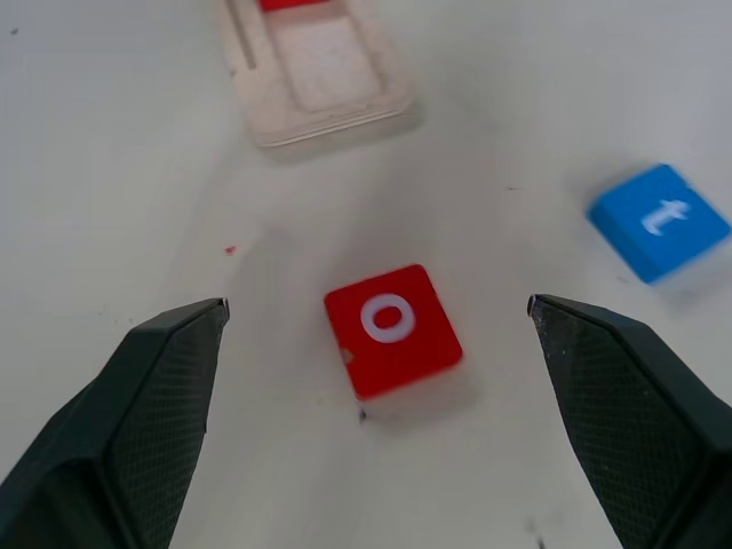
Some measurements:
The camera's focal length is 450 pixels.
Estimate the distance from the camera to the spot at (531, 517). 11.8 centimeters.
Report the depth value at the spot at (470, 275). 14.8 centimeters.
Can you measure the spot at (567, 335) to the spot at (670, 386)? 2.7 centimeters.
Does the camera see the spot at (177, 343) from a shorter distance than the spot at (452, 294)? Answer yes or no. Yes.
